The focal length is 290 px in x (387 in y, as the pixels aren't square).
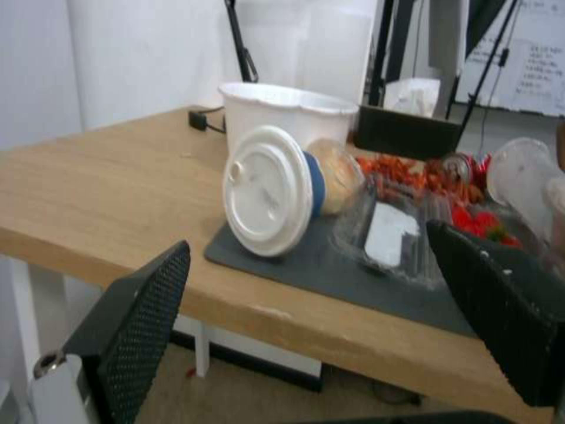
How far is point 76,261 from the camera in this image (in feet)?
0.794

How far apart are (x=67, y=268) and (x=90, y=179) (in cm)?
14.3

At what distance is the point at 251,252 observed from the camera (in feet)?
0.895

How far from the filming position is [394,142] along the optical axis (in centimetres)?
67.5

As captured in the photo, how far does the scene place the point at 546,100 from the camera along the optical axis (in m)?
2.127

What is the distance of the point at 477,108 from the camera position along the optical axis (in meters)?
2.419

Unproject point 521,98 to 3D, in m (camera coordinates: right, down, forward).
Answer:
(1.795, -0.681, 2.153)

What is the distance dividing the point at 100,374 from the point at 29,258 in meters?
0.260

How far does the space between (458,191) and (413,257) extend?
0.665 ft

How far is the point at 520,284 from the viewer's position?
0.077m

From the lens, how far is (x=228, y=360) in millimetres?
1103

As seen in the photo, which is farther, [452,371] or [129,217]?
[129,217]

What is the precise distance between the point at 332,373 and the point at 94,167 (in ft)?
3.346

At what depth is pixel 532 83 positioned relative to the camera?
2.114 meters

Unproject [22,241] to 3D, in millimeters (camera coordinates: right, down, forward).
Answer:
(-233, 15, 251)

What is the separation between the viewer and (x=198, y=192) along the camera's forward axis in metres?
0.372

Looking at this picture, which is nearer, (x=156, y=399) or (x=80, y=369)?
(x=80, y=369)

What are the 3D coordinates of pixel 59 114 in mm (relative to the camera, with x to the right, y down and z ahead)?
(-662, -229, 828)

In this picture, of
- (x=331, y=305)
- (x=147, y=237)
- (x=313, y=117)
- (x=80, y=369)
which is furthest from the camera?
(x=313, y=117)

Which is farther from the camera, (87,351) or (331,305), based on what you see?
(331,305)

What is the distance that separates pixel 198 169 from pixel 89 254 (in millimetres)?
215

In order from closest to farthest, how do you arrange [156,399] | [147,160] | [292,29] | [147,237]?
1. [147,237]
2. [147,160]
3. [292,29]
4. [156,399]

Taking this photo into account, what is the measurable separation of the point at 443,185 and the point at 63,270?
49.1cm
